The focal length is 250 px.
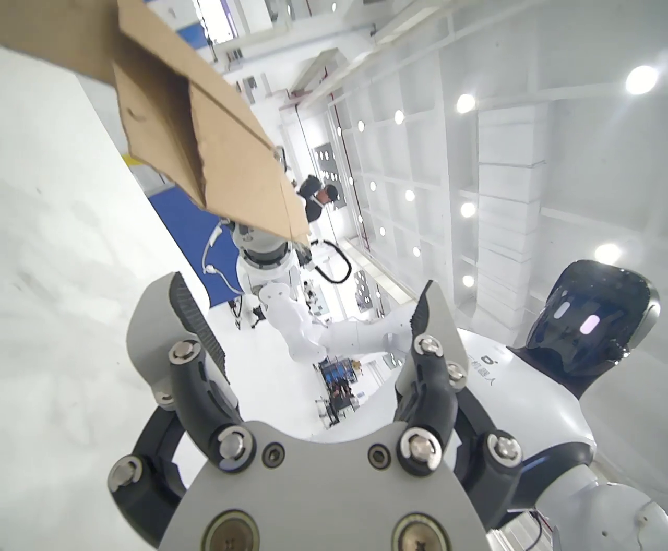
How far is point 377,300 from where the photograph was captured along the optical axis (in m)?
6.888

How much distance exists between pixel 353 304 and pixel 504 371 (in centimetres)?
645.7

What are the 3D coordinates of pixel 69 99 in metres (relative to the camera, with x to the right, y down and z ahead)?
(-0.452, -0.323, 0.391)

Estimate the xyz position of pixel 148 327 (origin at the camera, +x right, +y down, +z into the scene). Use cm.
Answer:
(-6.1, 1.6, 8.4)

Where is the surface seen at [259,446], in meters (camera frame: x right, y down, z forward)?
(-0.017, 0.041, 0.061)

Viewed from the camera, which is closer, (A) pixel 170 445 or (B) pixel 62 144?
(A) pixel 170 445

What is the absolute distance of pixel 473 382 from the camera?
1.241 feet

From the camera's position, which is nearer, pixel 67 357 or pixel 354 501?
pixel 354 501

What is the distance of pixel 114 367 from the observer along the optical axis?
307 millimetres

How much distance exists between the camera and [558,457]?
30.7 cm

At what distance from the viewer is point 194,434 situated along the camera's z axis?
66 mm

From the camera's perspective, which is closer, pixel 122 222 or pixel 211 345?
pixel 211 345

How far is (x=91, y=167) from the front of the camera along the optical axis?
40.1cm

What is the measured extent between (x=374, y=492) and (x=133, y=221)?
59.5cm

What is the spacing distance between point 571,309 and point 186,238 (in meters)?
1.330

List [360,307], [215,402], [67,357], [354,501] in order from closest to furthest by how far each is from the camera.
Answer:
[354,501] < [215,402] < [67,357] < [360,307]

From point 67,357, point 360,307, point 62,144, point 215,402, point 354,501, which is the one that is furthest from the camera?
point 360,307

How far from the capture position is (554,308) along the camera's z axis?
0.471 meters

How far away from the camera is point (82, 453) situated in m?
0.221

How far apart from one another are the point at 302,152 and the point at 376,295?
463.1 centimetres

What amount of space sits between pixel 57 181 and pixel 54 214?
59 mm

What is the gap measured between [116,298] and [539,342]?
0.754 metres

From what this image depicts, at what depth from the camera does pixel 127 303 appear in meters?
0.377
